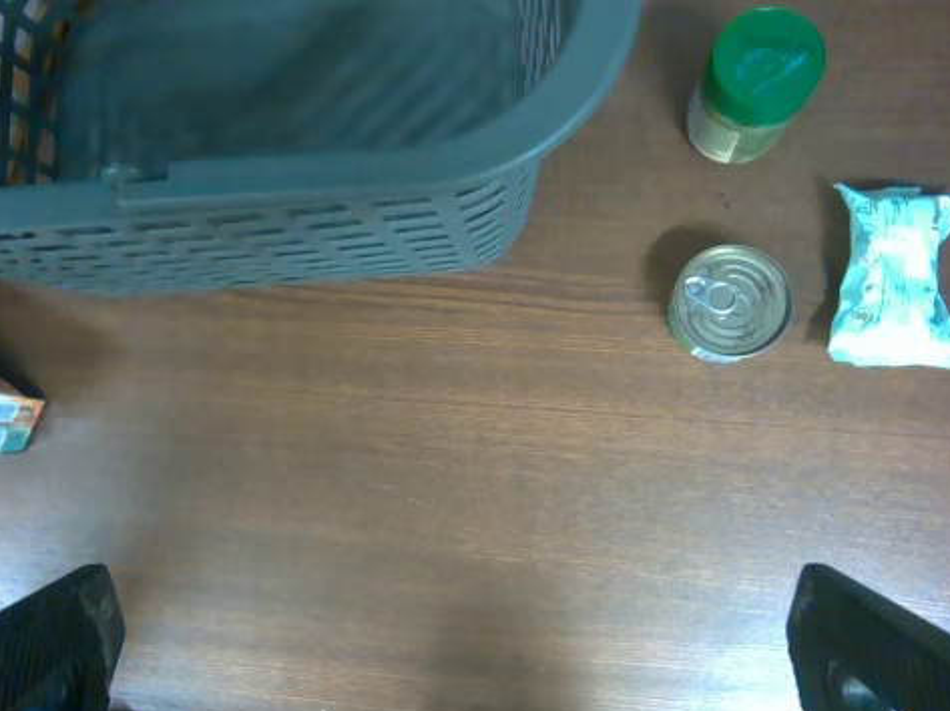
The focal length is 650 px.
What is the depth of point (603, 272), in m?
0.47
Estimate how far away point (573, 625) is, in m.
0.45
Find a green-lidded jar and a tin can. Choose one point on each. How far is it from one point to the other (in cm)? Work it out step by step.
Green-lidded jar: pixel (758, 81), depth ≈ 39.1 cm
Tin can: pixel (732, 304), depth ≈ 43.0 cm
Difference across the image ≈ 13.2 cm
Depth difference = 43.0 − 39.1 = 3.9 cm
Distance = √(difference across the image² + depth difference²) = √(13.2² + 3.9²) = 13.8 cm
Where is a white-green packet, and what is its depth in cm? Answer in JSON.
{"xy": [900, 278], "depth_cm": 41.8}
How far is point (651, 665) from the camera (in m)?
0.44
